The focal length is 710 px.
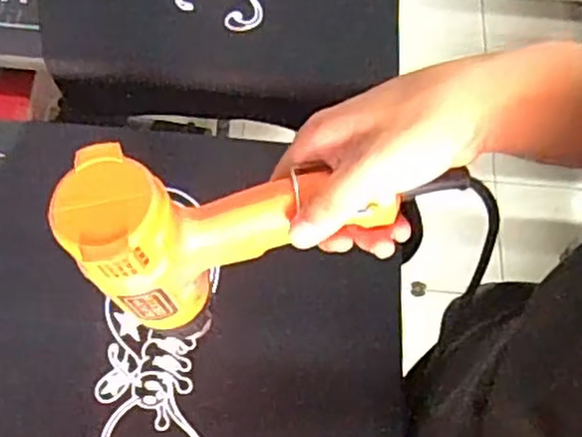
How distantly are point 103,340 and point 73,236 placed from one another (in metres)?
0.23

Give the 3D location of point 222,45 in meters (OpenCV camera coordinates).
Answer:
(-0.075, -0.177, 0.766)

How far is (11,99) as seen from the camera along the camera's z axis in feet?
2.50

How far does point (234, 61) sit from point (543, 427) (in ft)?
1.71

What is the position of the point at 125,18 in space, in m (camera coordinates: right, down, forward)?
(-0.179, -0.208, 0.766)

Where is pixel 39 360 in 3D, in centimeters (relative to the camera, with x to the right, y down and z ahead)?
(-20.8, 11.7, 55.4)

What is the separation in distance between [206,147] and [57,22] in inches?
8.81

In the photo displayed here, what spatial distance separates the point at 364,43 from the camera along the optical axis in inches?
30.80

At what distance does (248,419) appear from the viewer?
1.778ft

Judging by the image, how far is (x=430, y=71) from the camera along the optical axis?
0.38m

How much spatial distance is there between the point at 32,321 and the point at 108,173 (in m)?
0.26

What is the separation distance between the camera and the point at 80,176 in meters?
0.38

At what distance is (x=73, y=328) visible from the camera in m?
0.57

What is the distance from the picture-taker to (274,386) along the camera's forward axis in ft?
1.83

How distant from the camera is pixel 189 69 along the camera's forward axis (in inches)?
29.34

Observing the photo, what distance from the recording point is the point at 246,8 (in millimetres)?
783
